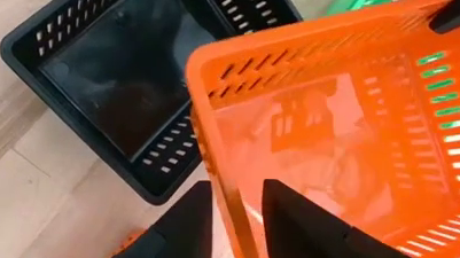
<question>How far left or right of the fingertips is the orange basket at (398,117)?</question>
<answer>Right 9.4 centimeters</answer>
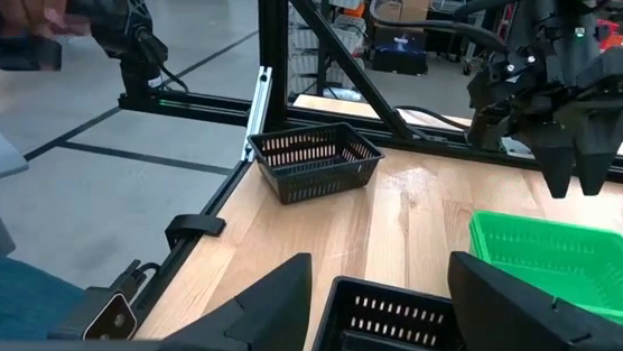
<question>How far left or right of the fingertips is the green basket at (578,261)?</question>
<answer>Right 23.3 centimeters</answer>
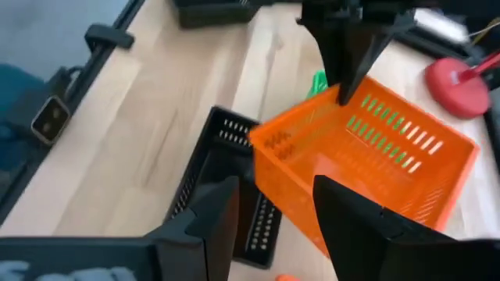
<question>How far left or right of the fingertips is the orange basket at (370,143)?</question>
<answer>Right 10.7 centimeters</answer>
